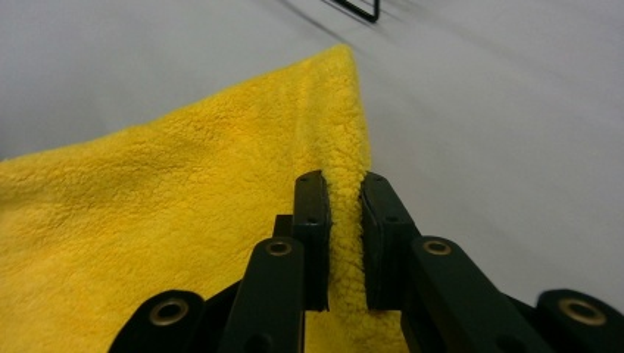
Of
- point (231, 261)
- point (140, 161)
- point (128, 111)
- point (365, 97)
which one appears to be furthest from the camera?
point (128, 111)

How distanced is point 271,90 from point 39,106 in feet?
0.619

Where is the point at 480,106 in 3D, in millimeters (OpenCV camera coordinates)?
(95, -39, 178)

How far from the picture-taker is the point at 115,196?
0.159 meters

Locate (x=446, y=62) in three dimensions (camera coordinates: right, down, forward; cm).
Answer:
(8.4, -7.1, 19.7)

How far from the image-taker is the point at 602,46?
0.610 feet

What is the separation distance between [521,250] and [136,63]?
273mm

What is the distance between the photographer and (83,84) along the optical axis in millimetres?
237

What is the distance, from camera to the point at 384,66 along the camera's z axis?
20.2 cm

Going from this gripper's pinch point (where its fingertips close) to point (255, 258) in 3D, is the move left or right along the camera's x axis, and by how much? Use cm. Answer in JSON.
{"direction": "left", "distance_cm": 2.0}

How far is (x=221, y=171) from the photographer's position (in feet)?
0.533

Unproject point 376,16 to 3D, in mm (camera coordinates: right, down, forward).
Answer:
(46, -113, 225)

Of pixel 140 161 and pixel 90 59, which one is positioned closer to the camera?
pixel 140 161

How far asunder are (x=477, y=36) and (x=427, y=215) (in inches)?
5.18

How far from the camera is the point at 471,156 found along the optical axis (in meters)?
0.164

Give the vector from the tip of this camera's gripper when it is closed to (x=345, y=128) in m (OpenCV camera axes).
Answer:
(0.003, -0.024, 0.003)

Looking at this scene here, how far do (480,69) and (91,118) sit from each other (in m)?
0.255

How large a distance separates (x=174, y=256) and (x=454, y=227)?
0.127 metres

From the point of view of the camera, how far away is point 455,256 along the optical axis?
6.5 centimetres

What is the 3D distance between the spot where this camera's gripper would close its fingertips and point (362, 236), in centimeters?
2.6

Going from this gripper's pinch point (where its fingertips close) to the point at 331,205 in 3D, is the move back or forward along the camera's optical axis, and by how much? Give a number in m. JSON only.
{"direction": "back", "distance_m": 0.019}

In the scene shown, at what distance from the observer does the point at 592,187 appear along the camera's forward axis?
0.485ft

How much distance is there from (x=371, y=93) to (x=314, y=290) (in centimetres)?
14.5

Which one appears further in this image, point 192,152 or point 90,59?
point 90,59

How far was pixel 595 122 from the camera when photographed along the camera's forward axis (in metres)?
0.164

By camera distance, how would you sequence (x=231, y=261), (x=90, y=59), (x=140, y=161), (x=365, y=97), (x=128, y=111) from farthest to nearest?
(x=90, y=59) > (x=128, y=111) > (x=365, y=97) > (x=140, y=161) > (x=231, y=261)
